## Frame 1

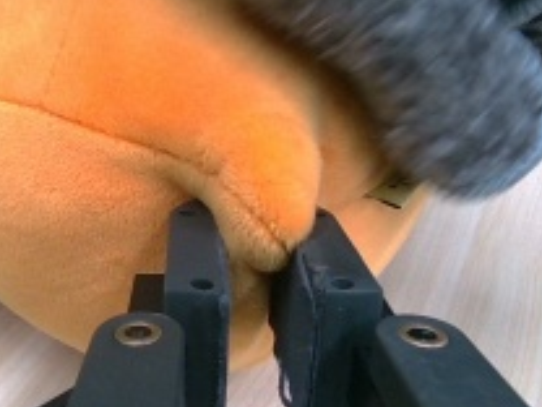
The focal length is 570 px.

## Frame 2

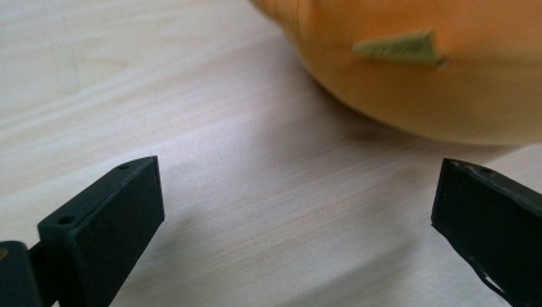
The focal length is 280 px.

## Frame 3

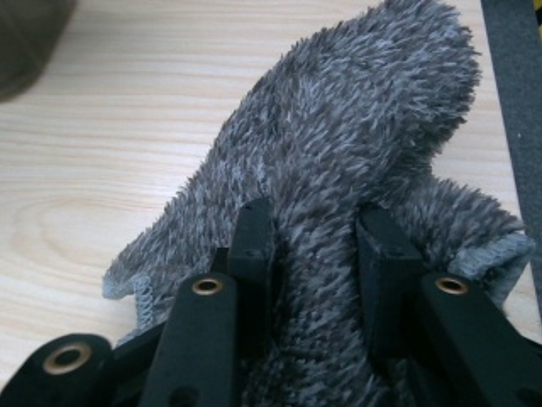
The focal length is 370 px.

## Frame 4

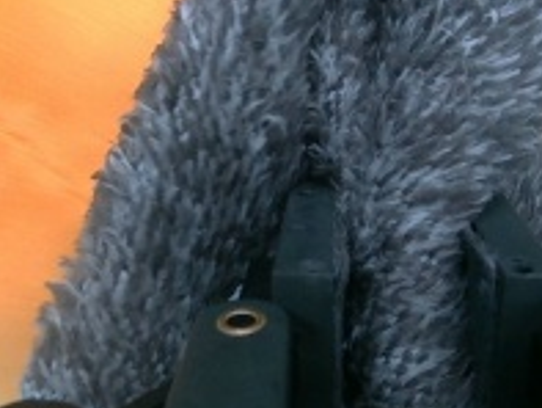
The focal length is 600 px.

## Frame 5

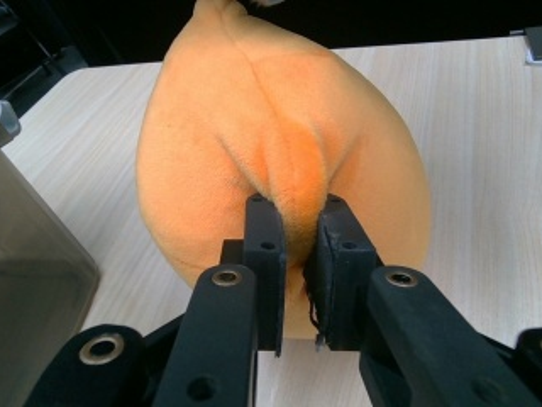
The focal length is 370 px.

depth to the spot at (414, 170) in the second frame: 5 inches
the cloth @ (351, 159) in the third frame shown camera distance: 4 inches
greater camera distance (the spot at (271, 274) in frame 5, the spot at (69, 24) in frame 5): the spot at (69, 24) in frame 5
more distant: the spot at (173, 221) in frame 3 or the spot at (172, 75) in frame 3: the spot at (172, 75) in frame 3
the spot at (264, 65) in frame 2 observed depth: 5 inches
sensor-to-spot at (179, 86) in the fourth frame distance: 4 inches
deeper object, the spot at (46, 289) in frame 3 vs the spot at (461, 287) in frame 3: the spot at (46, 289) in frame 3
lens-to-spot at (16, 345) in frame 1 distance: 6 inches
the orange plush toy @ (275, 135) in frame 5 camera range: 4 inches
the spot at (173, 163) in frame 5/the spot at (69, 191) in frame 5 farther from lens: the spot at (69, 191) in frame 5
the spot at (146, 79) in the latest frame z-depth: 17 inches
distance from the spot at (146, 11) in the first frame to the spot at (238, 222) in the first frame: 2 inches
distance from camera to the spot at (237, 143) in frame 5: 4 inches
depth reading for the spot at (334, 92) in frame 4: 4 inches
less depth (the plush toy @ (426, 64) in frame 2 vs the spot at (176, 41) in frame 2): the plush toy @ (426, 64) in frame 2
